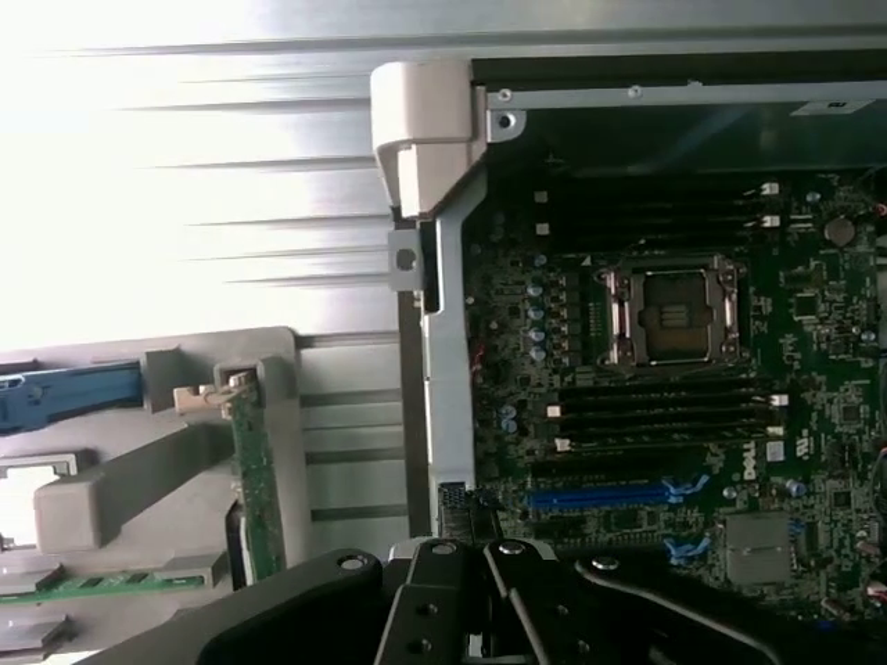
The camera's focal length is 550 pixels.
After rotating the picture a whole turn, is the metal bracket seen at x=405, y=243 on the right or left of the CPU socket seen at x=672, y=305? Left
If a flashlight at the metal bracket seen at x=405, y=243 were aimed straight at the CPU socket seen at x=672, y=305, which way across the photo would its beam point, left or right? Right
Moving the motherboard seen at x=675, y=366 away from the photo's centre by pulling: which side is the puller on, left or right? Right
